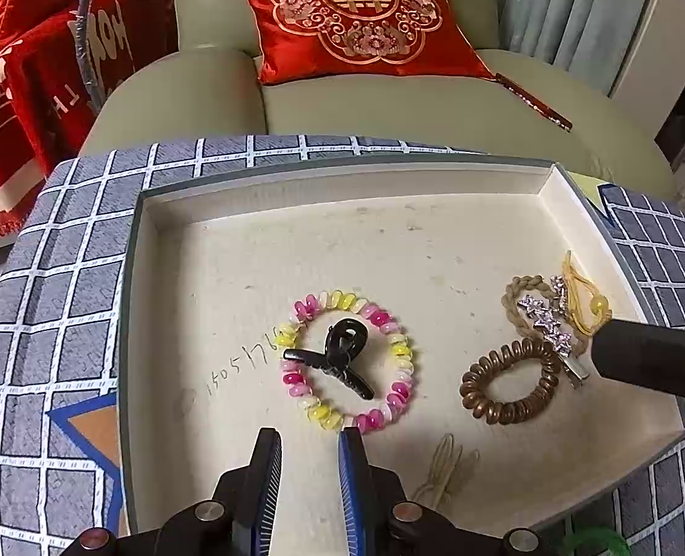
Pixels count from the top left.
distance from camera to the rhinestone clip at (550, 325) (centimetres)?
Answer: approx. 19.7cm
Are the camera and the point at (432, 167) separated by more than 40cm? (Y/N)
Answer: N
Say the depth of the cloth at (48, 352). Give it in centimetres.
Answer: approx. 17.1cm
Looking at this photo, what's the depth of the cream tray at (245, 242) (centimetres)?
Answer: approx. 21.8cm
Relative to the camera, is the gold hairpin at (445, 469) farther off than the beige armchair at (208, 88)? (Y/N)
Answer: N
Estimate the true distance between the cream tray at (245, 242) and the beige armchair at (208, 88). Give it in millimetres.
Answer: approx. 374mm
